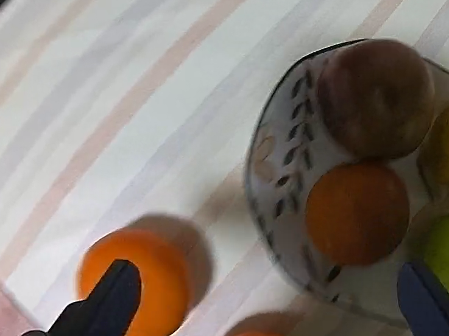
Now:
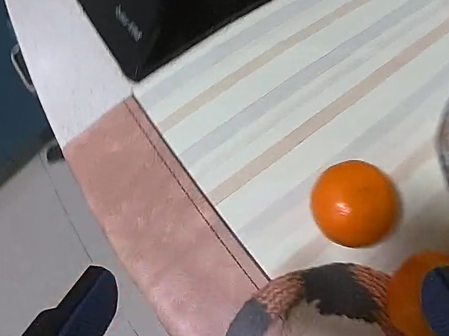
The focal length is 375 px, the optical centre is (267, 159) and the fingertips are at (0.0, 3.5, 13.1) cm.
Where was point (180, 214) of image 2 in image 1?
out of view
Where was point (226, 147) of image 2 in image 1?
out of view
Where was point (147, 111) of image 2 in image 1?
out of view
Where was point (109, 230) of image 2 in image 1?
out of view
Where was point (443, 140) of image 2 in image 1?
[257, 167]
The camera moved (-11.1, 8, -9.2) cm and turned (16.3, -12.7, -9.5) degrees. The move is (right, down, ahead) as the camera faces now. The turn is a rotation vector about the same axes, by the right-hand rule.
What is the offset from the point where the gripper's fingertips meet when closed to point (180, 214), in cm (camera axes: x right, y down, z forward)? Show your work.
Same point in image 1: out of view, so can't triangulate
Estimated depth ~ 29.9 cm
Right of the camera ~ -7.1 cm
Down from the camera ~ 4.5 cm
From the fingertips = (right, down, depth) - fingertips = (-7.1, 4.5, 29.9) - (0.0, 3.5, 13.1) = (-7.1, 1.0, 16.8) cm
If I closed now, would that point be between the fingertips? no
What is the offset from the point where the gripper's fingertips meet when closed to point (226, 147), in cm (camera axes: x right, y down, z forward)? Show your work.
Same point in image 1: out of view, so can't triangulate
Estimated depth ~ 32.1 cm
Right of the camera = (x - centre x) * depth / focal length = (226 - 267) * 32.1 / 375 = -3.5 cm
Down from the camera = (y - centre y) * depth / focal length = (147 - 159) * 32.1 / 375 = -1.0 cm
From the fingertips = (right, down, depth) - fingertips = (-3.5, -1.0, 32.1) - (0.0, 3.5, 13.1) = (-3.5, -4.5, 19.0) cm
If I closed now, would that point be between the fingertips? no
